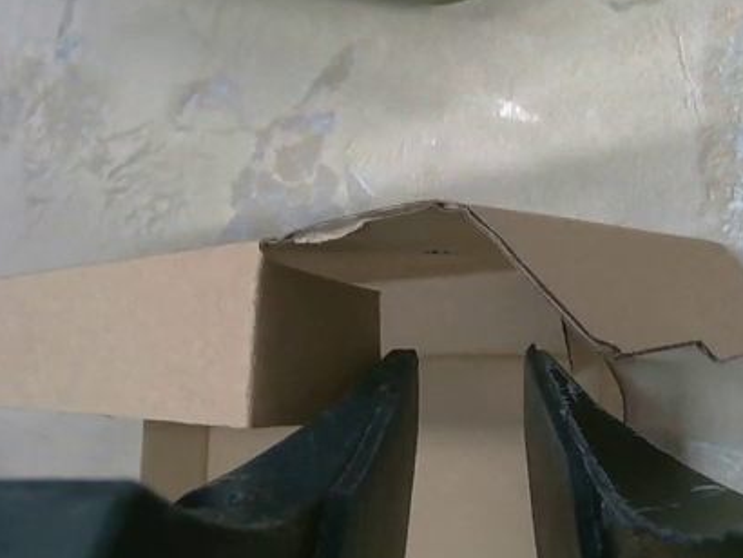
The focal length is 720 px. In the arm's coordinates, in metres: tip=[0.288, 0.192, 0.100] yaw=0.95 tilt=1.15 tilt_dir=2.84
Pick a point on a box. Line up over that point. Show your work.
Box: pixel (223, 345)
Going straight down, the gripper lands at: (627, 377)
Offset right in the image ≈ -0.013 m
Offset up in the image ≈ 0.002 m
Image right, in the arm's axes = (cos(yaw), sin(yaw)) = (cos(0.95), sin(0.95)) = (0.582, 0.813)
Image up, in the arm's axes = (-sin(yaw), cos(yaw)) = (-0.813, 0.582)
Move = offset right · image right + offset up · image up = -0.013 · (0.582, 0.813) + 0.002 · (-0.813, 0.582) = (-0.009, -0.009) m
New position = tip + move = (0.288, 0.192) + (-0.009, -0.009) = (0.279, 0.183) m
Distance to move = √((-0.009)² + (-0.009)²) = 0.013 m
Lined up before moving (within 0.02 m)? 0.013 < 0.02, so yes
